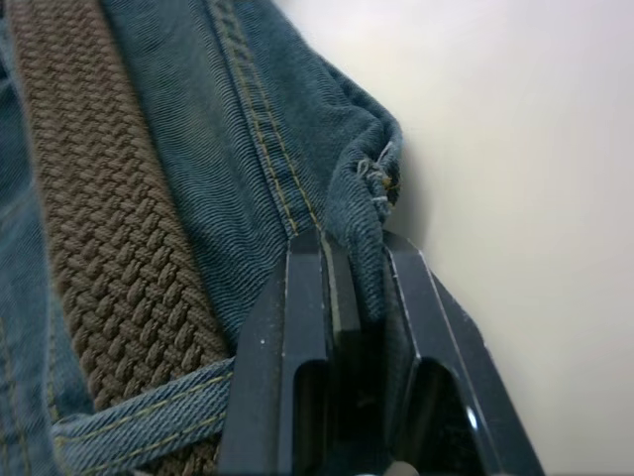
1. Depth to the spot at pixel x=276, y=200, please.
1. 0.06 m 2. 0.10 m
2
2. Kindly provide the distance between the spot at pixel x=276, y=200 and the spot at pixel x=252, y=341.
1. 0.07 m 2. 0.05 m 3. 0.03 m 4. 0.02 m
2
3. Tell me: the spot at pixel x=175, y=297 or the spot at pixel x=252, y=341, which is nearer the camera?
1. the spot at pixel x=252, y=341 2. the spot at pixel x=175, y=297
1
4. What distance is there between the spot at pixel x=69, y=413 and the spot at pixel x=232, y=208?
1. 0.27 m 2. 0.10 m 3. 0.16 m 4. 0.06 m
4
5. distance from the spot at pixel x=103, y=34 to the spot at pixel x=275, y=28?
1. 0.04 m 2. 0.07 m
2
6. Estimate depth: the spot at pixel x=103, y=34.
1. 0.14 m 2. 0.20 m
1
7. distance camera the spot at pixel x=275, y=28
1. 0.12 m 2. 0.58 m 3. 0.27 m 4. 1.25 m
1
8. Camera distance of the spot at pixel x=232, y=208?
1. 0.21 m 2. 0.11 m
2
